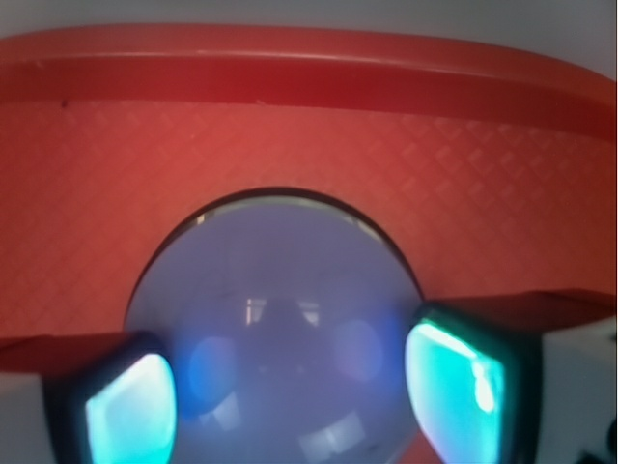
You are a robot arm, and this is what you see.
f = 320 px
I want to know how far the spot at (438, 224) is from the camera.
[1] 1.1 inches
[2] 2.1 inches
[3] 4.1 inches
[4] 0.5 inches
3
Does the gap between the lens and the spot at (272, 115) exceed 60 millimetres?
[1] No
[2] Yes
2
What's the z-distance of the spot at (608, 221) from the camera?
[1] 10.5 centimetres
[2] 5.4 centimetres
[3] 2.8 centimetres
1
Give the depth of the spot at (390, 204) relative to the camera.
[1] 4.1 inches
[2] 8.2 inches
1
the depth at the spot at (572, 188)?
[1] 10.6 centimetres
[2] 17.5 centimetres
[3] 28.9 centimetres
1
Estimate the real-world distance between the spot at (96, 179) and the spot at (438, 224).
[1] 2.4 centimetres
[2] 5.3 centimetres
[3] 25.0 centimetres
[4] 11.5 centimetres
4
